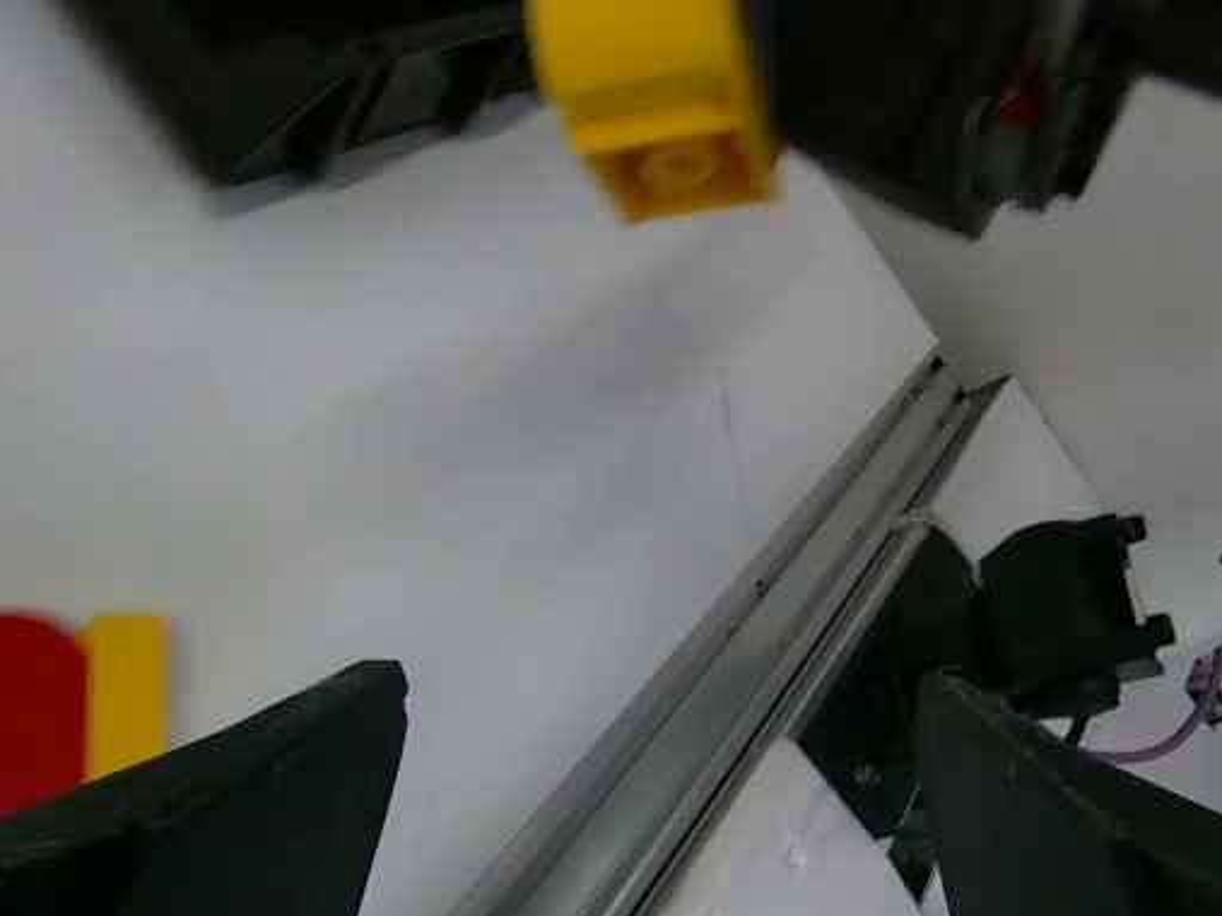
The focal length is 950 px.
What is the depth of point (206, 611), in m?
0.32
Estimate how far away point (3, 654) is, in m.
0.26
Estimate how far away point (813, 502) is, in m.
0.54
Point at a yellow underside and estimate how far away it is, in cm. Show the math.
Location: (651, 102)
Endpoints: (557, 115), (762, 83)
Span in the image = √((762 - 557)² + (115 - 83)²) = 207 px
Physical span ≈ 3.4 cm
Depth = focal length · physical span / span in the image = 950 · 3.4 / 207 = 15.6 cm
